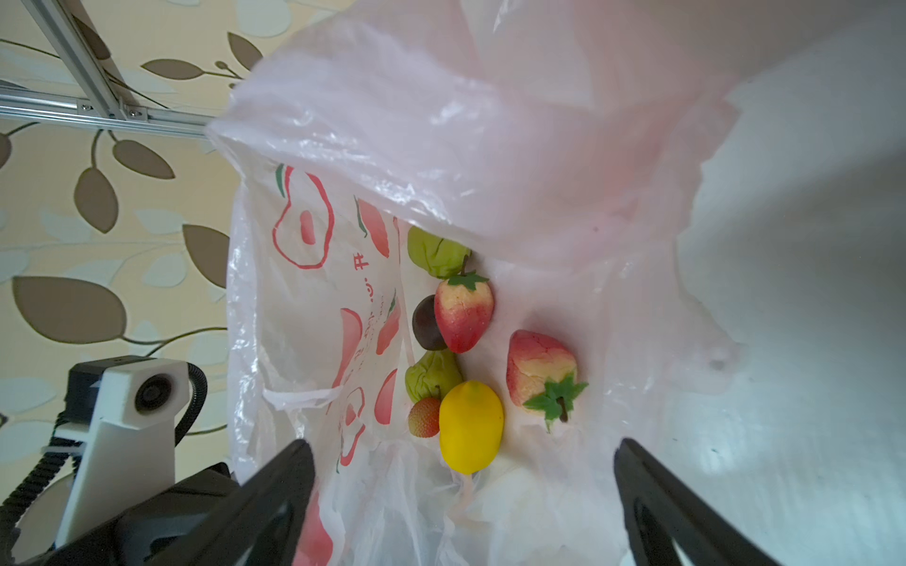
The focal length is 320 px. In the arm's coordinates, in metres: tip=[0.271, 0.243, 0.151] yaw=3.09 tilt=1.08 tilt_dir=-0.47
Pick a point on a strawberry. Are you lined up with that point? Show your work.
Strawberry: pixel (464, 297)
Spot straight below the gripper: (694, 362)
Error right in the image ≈ -0.174 m
Error up in the image ≈ 0.011 m
Image right, in the arm's axes = (cos(yaw), sin(yaw)) = (cos(3.09), sin(3.09)) = (-0.999, 0.052)
Image up, in the arm's axes = (-sin(yaw), cos(yaw)) = (-0.052, -0.999)
Move = error right · image right + error up · image up = -0.174 · (-0.999, 0.052) + 0.011 · (-0.052, -0.999) = (0.173, -0.020) m
Goal = tip + move = (0.271, 0.243) + (0.173, -0.020) = (0.444, 0.223) m
Distance to move = √(0.173² + (-0.020)²) = 0.174 m
Lined up (within 0.02 m)? 0.174 ≥ 0.02, so no
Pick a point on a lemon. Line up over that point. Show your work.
Lemon: pixel (470, 407)
Spot straight below the gripper: (694, 362)
Error right in the image ≈ -0.171 m
Error up in the image ≈ -0.090 m
Image right, in the arm's axes = (cos(yaw), sin(yaw)) = (cos(3.09), sin(3.09)) = (-0.999, 0.052)
Image up, in the arm's axes = (-sin(yaw), cos(yaw)) = (-0.052, -0.999)
Move = error right · image right + error up · image up = -0.171 · (-0.999, 0.052) + (-0.090) · (-0.052, -0.999) = (0.176, 0.081) m
Goal = tip + move = (0.271, 0.243) + (0.176, 0.081) = (0.447, 0.324) m
Distance to move = √(0.176² + 0.081²) = 0.194 m
Lined up before moving (within 0.02 m)? 0.194 ≥ 0.02, so no
